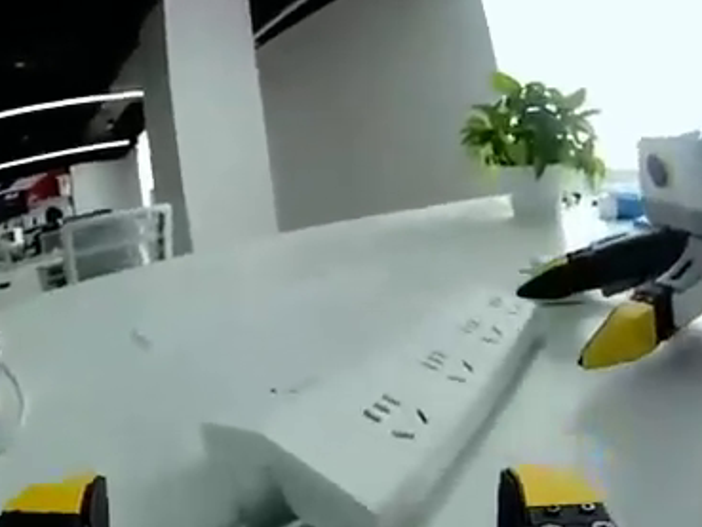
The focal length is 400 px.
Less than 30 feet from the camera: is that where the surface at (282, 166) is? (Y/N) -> Y
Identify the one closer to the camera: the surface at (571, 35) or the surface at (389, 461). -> the surface at (389, 461)
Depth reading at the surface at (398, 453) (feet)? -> roughly 0.4 feet
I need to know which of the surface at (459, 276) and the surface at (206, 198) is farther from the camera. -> the surface at (206, 198)
